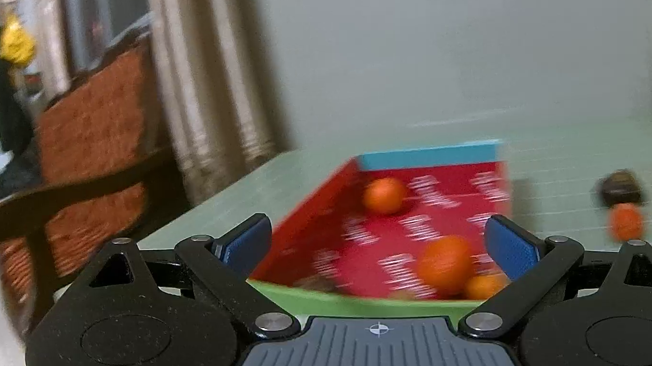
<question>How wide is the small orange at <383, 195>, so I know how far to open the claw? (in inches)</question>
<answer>roughly 1.6 in</answer>
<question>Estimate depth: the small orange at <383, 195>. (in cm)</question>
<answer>It's roughly 35.6 cm from the lens.</answer>
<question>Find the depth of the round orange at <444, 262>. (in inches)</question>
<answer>About 8.6 in.</answer>
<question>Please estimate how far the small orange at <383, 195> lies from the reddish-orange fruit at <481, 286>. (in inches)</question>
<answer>Around 6.6 in.</answer>
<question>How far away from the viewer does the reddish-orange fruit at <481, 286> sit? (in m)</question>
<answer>The reddish-orange fruit at <481, 286> sits about 0.202 m away.</answer>
